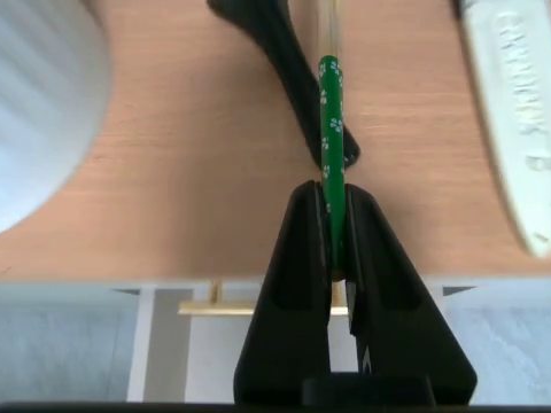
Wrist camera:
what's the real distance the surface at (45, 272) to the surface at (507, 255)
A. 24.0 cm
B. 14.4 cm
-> A. 24.0 cm
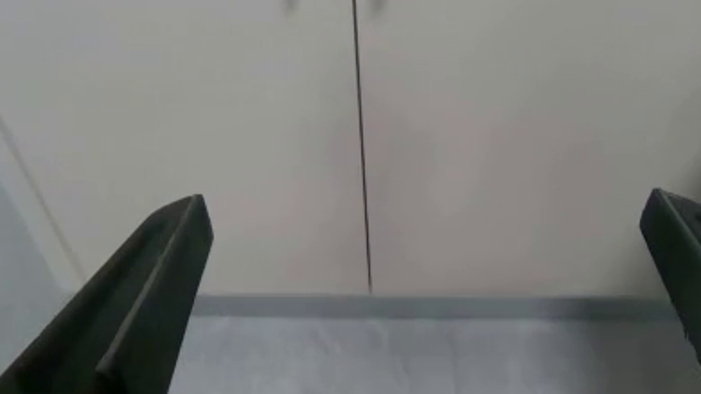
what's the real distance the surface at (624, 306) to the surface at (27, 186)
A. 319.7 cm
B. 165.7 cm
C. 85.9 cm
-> C. 85.9 cm
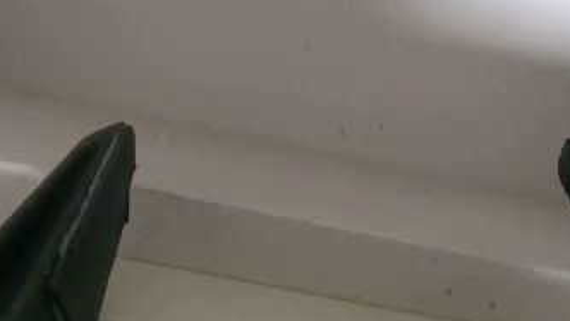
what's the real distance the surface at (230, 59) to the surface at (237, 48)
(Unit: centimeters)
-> 0.6 cm
